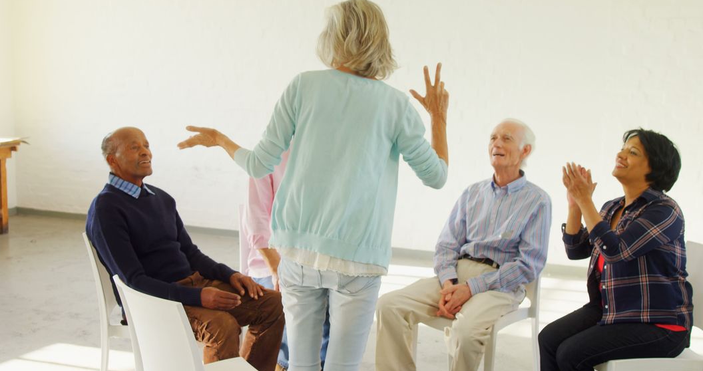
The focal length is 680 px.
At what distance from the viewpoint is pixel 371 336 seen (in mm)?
3669

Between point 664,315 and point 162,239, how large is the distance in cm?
178

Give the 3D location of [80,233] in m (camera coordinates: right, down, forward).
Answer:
(-2.38, 0.42, 5.92)

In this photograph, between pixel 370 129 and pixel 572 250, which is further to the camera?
pixel 572 250

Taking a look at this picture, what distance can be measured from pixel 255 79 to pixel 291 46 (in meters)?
0.43

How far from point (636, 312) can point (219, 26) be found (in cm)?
446

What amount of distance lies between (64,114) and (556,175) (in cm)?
450

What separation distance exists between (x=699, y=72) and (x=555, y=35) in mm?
983

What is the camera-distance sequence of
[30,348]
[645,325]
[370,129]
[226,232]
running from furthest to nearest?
1. [226,232]
2. [30,348]
3. [645,325]
4. [370,129]

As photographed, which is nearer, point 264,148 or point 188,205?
point 264,148

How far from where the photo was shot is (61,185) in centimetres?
652

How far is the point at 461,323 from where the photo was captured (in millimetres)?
2500

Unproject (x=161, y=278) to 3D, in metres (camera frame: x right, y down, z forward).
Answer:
(-0.71, 0.35, 2.51)

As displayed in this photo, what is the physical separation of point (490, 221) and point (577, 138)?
2.42m

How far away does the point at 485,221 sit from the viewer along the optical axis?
2.79m

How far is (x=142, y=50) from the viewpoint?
19.7 feet

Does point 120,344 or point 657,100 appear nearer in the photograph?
point 120,344

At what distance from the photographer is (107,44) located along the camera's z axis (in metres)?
6.12

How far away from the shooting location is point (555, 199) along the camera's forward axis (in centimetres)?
503

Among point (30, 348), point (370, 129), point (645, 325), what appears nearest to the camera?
point (370, 129)

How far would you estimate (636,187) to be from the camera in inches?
94.0

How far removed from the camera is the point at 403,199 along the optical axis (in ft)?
17.9

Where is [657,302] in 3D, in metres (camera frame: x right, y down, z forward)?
(1.01, 0.39, 2.23)
